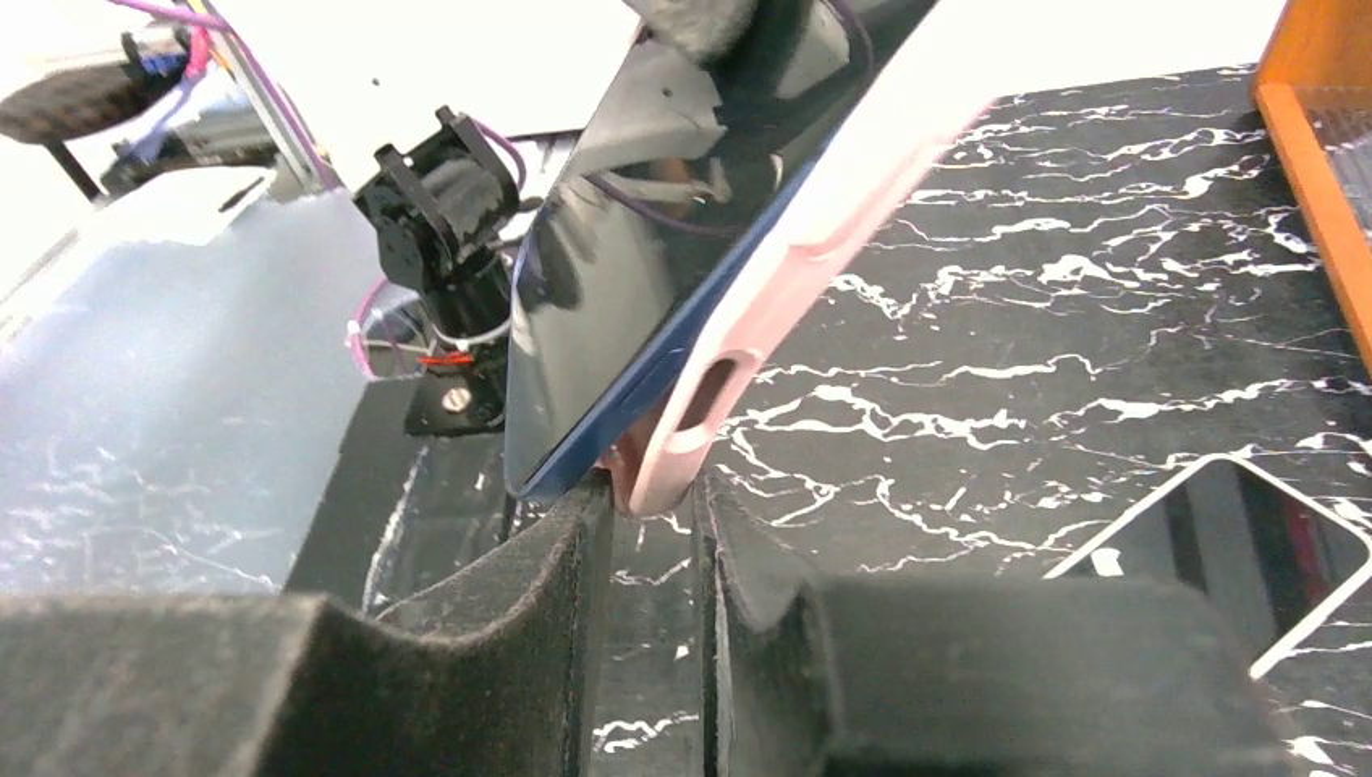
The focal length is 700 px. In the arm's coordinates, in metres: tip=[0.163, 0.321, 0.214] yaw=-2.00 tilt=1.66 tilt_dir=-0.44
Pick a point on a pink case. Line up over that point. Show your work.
Pink case: at (921, 104)
Where the gripper would land: (650, 478)
Offset right in the image ≈ 0.040 m
Offset up in the image ≈ -0.029 m (measured parallel to the ground, though from here the point appears above the landing spot)
Image right, in the arm's axes = (cos(yaw), sin(yaw)) = (cos(-2.00), sin(-2.00)) = (-0.416, -0.909)
Image up, in the arm's axes = (-sin(yaw), cos(yaw)) = (0.909, -0.416)
Move = offset right × image right + offset up × image up = 0.040 × (-0.416, -0.909) + (-0.029) × (0.909, -0.416) = (-0.043, -0.024) m
Goal = tip + move = (0.163, 0.321) + (-0.043, -0.024) = (0.120, 0.297) m
Distance to move = √((-0.043)² + (-0.024)²) = 0.049 m
Lined up to begin with (within 0.02 m)? 0.049 ≥ 0.02, so no
